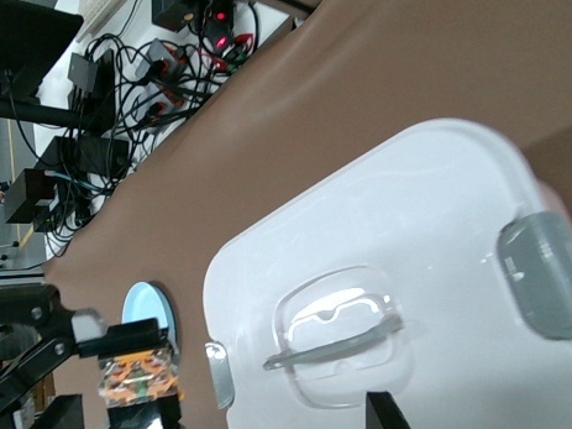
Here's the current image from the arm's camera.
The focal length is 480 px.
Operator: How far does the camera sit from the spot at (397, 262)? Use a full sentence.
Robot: From the viewpoint of this photo, the spot at (397, 262) is 323 millimeters away.
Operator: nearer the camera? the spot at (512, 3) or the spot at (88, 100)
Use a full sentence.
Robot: In the comparison between the spot at (512, 3) and the spot at (88, 100), the closer to the camera is the spot at (512, 3).
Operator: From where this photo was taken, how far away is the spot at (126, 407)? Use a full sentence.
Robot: From the look of it, the spot at (126, 407) is 201 millimeters from the camera.
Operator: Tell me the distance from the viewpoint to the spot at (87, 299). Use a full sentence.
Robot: The distance from the camera to the spot at (87, 299) is 1106 millimeters.
